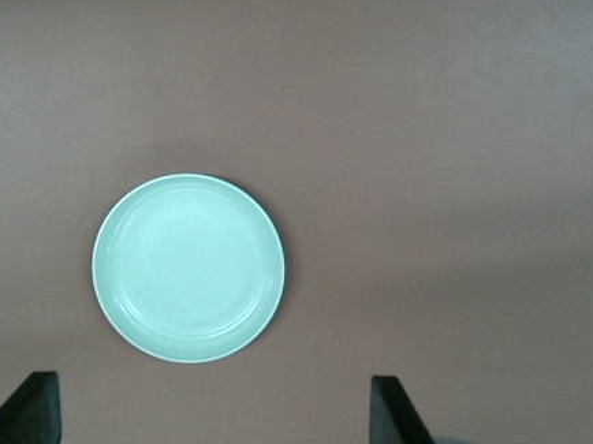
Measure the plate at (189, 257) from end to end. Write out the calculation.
Actual span ≈ 20.1 cm
Edges: (120, 200), (256, 336)
Span in pixels = sqrt((256 - 120)^2 + (336 - 200)^2) = 192 px
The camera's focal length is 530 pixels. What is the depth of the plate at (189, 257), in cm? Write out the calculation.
Depth = focal length * actual span / span in pixels = 530 * 20.1 / 192 = 55.5 cm
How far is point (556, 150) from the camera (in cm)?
55.2
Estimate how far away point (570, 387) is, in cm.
57.6
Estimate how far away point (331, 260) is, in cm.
56.7
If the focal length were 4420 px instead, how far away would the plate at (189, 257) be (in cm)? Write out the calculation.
Depth = focal length * actual span / span in pixels = 4420 * 20.1 / 192 = 462.7 cm
